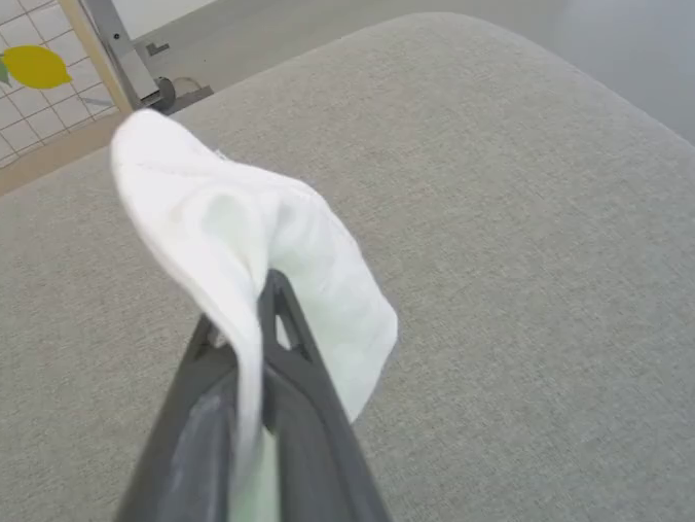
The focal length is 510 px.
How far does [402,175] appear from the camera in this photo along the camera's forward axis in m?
0.316

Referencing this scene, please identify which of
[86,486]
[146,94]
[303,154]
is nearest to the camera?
[86,486]

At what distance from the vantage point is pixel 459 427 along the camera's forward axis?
0.788 feet

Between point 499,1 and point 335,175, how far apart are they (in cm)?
82.6

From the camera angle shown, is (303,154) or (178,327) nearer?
(178,327)

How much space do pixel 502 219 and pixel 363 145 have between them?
0.096m

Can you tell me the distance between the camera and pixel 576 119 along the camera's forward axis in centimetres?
33.5

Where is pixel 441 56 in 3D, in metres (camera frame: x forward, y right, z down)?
(0.383, 0.067, -0.150)

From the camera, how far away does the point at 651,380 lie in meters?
0.249

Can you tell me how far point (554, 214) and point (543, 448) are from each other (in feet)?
0.400

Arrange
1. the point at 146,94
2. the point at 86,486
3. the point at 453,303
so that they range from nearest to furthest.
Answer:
1. the point at 86,486
2. the point at 453,303
3. the point at 146,94

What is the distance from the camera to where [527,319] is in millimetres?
265

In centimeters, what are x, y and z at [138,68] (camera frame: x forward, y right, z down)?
(86.0, -38.0, -35.6)

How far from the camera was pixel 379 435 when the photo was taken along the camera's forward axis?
239 mm

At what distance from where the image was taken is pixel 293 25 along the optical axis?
985 mm

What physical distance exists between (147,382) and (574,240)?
0.750 feet

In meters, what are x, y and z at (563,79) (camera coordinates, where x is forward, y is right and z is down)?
(0.359, 0.139, -0.119)

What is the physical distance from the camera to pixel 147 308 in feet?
0.885

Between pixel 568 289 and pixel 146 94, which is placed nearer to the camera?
pixel 568 289

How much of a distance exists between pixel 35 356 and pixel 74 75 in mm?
636

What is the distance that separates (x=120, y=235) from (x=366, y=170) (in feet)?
0.528

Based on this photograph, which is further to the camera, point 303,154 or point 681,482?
point 303,154

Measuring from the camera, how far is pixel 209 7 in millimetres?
947
